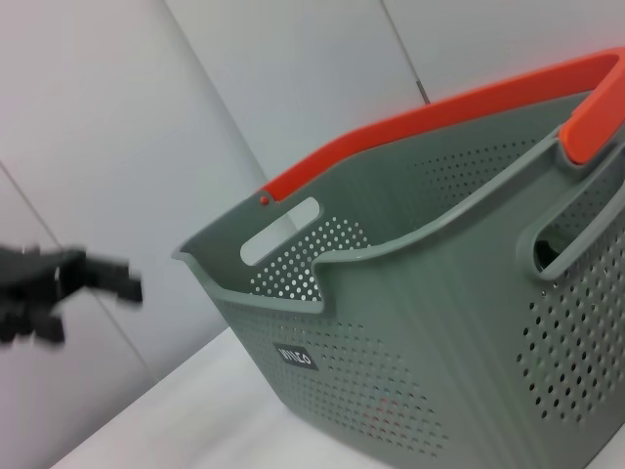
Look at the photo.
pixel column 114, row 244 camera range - 32.4 inches.
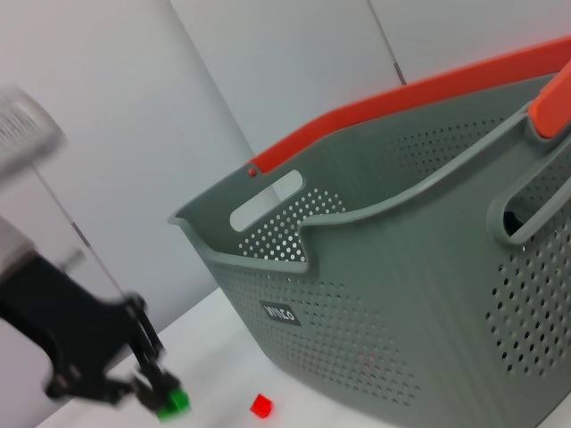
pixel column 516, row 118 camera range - 11.7 inches.
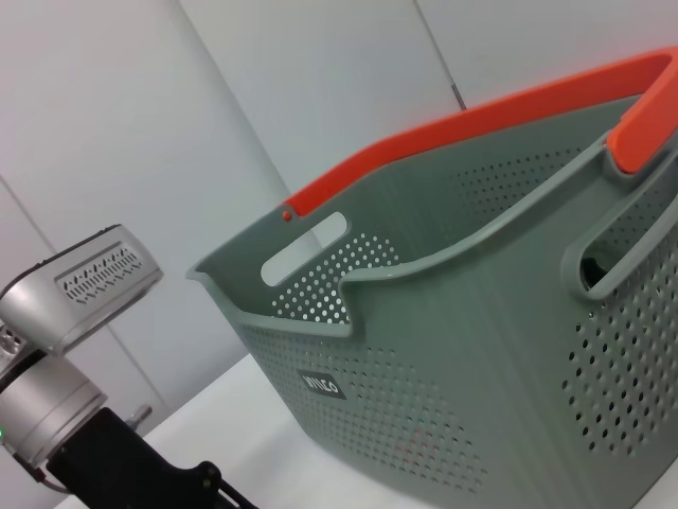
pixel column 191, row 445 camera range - 27.4 inches.
